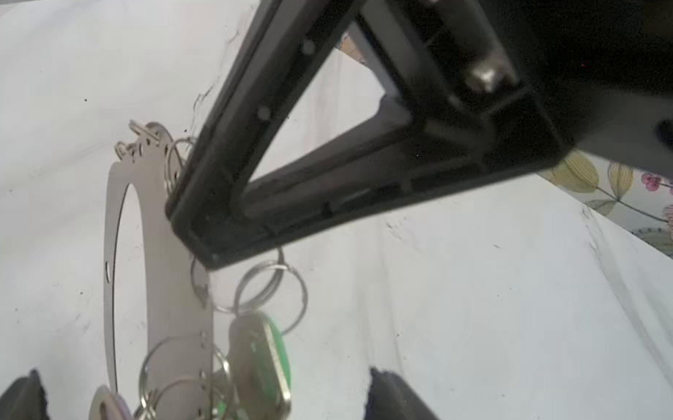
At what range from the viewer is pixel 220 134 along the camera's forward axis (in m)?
0.099

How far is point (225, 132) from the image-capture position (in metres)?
0.097

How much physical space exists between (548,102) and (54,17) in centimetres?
51.2

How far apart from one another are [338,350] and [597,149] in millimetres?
253

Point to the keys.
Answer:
(255, 372)

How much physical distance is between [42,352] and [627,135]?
0.261 metres

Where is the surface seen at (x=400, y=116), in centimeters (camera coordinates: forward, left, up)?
(12.9, -1.5, 2.2)

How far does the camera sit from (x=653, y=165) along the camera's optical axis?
0.334ft

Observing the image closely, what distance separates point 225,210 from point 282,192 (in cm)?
1.4

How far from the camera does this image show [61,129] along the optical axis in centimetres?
35.0

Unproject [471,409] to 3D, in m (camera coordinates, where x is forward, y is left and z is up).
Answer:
(0.360, -0.076, -0.111)

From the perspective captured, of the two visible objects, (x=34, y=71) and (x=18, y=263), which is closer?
(x=18, y=263)

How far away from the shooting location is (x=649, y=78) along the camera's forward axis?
0.302 ft

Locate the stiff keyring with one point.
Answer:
(170, 306)

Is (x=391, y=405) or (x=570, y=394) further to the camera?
(x=570, y=394)

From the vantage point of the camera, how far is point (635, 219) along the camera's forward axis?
2.341ft

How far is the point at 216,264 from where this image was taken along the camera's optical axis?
0.355 feet

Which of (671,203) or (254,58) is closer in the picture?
(254,58)

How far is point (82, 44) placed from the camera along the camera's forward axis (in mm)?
441
